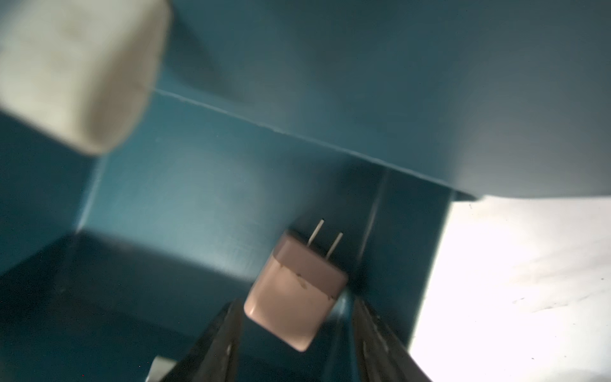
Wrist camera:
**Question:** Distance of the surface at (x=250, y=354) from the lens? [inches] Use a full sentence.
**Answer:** Along the camera's viewing axis, the surface at (x=250, y=354) is 5.3 in out.

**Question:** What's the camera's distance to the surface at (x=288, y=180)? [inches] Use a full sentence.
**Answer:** The camera's distance to the surface at (x=288, y=180) comes out to 5.2 in.

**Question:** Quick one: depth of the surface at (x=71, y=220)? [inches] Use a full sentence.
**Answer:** From the viewpoint of this photo, the surface at (x=71, y=220) is 5.0 in away.

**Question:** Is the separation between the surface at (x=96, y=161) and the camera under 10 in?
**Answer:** Yep.

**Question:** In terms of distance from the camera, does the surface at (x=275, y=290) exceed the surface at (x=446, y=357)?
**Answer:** Nope.

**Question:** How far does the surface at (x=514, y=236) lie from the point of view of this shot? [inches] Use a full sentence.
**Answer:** The surface at (x=514, y=236) appears at a camera distance of 8.9 in.

